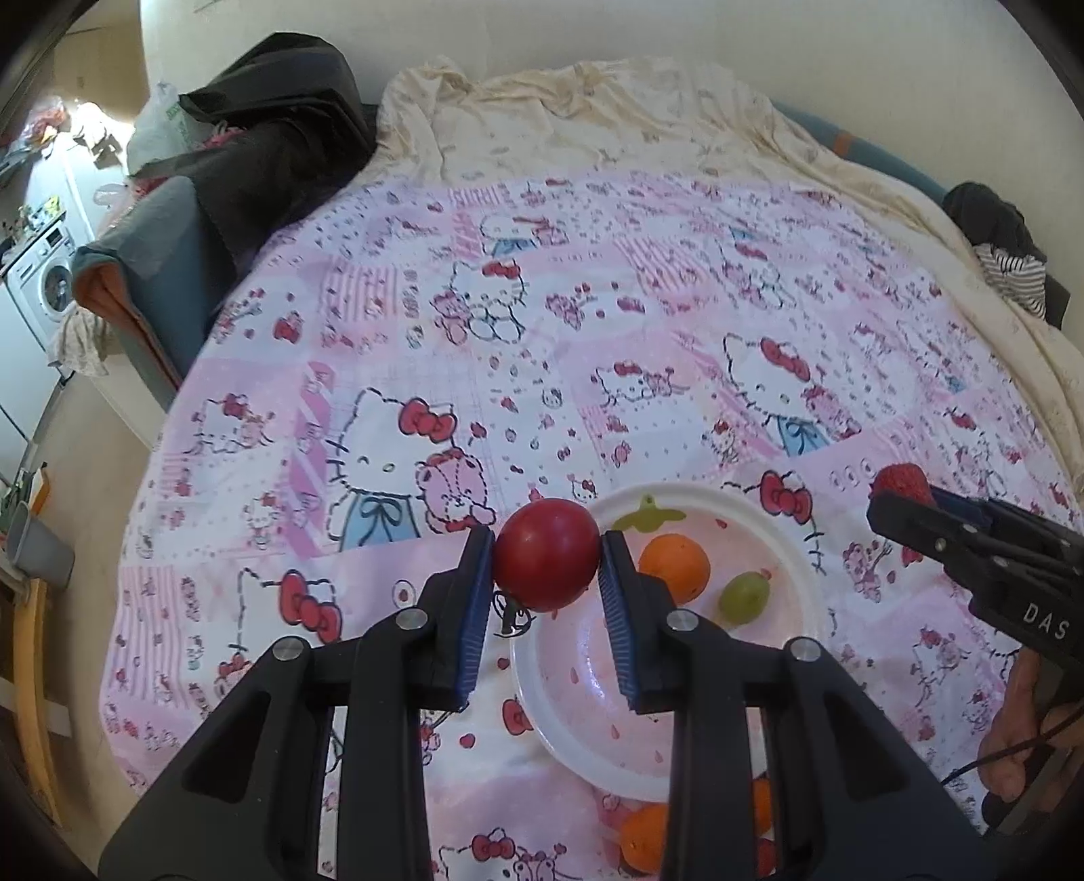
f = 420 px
To place the green grape at the small red tomato @ <547, 545>, the robot would have to move it horizontally to the left in the image.
Pushing the small red tomato @ <547, 545> to the green grape moves it, in depth from the camera, farther
the depth move for the small red tomato @ <547, 545> to reach the plate @ <562, 662>, relative to the camera, is farther
Which way the green grape moves to reach the plate @ <562, 662>, left or right in the image: left.
